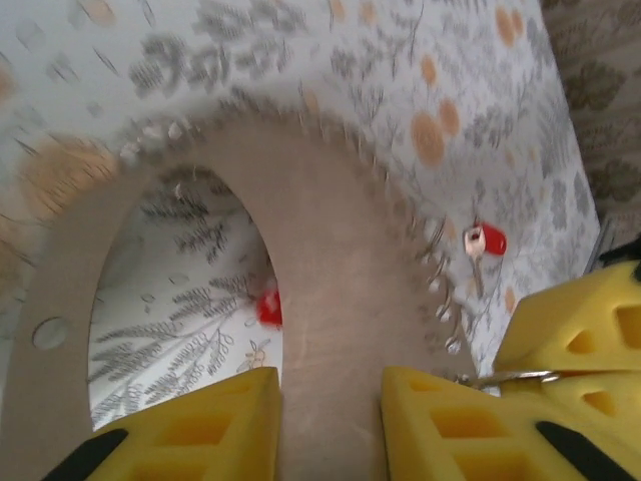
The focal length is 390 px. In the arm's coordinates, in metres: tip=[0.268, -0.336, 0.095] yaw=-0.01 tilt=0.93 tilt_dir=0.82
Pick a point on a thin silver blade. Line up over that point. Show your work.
Thin silver blade: pixel (506, 379)
Where the gripper would land: (331, 384)
Offset right in the image ~ 0.029 m
Offset up in the image ~ 0.001 m
Image right, in the arm's axes = (cos(yaw), sin(yaw)) = (cos(-0.01), sin(-0.01)) = (1.000, -0.010)
Image up, in the arm's axes = (-sin(yaw), cos(yaw)) = (0.010, 1.000)
Move = offset right * image right + offset up * image up = 0.029 * (1.000, -0.010) + 0.001 * (0.010, 1.000) = (0.029, 0.001) m
New position = tip + move = (0.268, -0.336) + (0.029, 0.001) = (0.297, -0.335) m
Distance to move = sqrt(0.029**2 + 0.001**2) = 0.029 m
Lined up to begin with (within 0.02 m)? 0.029 >= 0.02, so no
